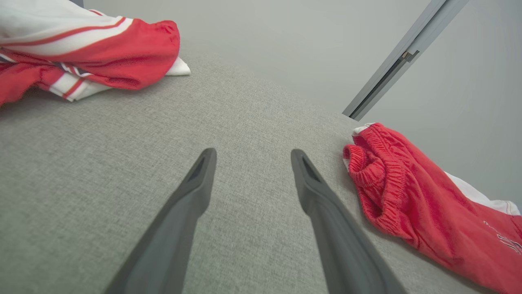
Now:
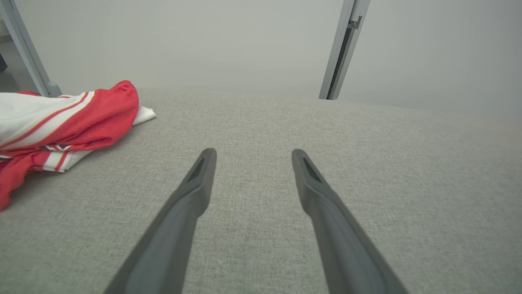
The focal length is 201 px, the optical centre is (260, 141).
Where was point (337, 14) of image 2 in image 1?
[398, 39]
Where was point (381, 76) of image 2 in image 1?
[409, 116]
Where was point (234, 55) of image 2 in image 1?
[278, 38]
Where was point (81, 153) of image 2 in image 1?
[99, 87]
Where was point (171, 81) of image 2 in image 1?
[202, 39]
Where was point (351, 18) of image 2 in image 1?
[408, 50]
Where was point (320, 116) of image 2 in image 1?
hidden
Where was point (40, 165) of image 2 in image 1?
[47, 84]
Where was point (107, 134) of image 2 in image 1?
[136, 76]
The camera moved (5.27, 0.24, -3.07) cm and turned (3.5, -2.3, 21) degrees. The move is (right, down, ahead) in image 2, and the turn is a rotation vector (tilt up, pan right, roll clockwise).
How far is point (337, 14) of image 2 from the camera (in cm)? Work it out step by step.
Same point in image 1: (398, 39)
Lens distortion: small
Corrected for the turn = (398, 39) rotated by (-3.5, 2.3, -21) degrees = (361, 9)
Disparity in x = 361 − 337 = 24 px
Pixels from centre = 361 − 260 = 101 px
Depth = (focal length × move right − pixels from centre × move ahead) ÷ disparity = (201 × 5.27 − 101 × (-3.07)) ÷ 24 = (1059.27 − (-310.07)) ÷ 24 = 1369.34 ÷ 24 = 57.1 cm
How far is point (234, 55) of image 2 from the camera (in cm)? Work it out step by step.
Same point in image 1: (278, 38)
Lens distortion: small
Corrected for the turn = (278, 38) rotated by (-3.5, 2.3, -21) degrees = (250, 52)
Disparity in x = 250 − 234 = 16 px
Pixels from centre = 250 − 260 = -10 px
Depth = (focal length × move right − pixels from centre × move ahead) ÷ disparity = (201 × 5.27 − (-10) × (-3.07)) ÷ 16 = (1059.27 − 30.7) ÷ 16 = 1028.57 ÷ 16 = 64.3 cm
